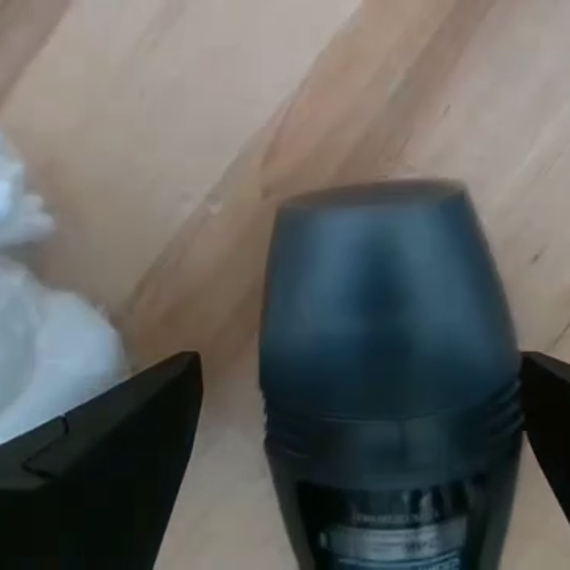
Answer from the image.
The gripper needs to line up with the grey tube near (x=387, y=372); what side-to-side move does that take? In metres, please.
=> Right: 0.001 m.
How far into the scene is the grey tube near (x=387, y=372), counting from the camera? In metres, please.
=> Roughly 0.079 m.
